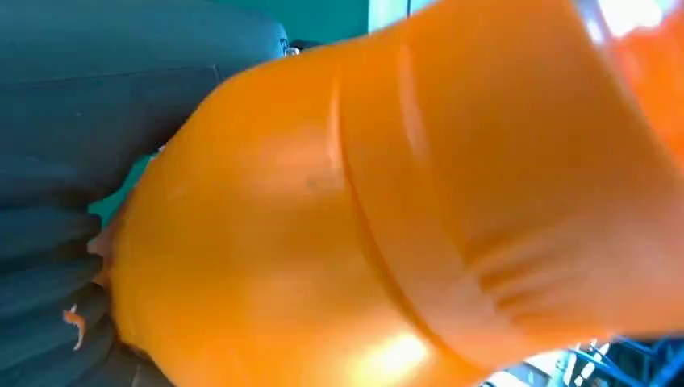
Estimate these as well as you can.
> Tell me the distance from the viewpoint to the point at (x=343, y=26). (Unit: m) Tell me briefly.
Maybe 0.53 m.
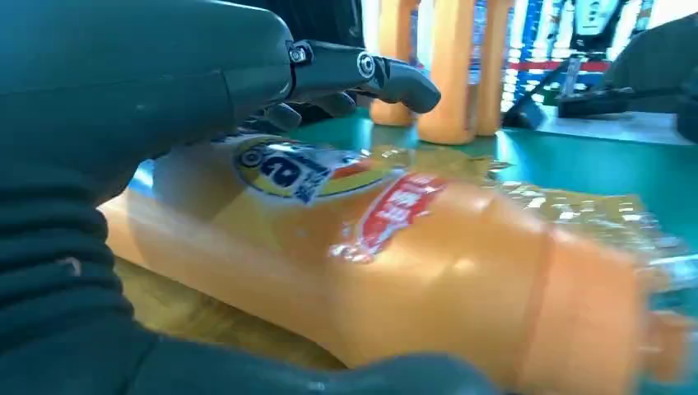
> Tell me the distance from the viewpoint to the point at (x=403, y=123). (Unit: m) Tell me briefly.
Maybe 0.58 m.
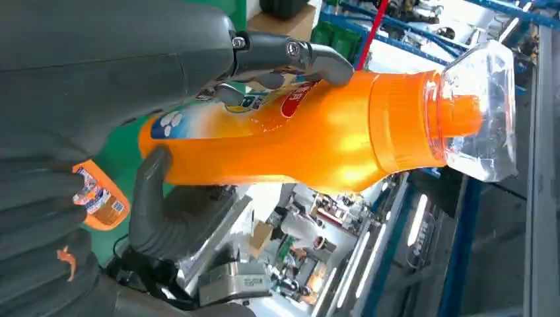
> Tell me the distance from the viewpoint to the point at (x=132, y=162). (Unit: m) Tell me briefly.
Maybe 0.60 m.
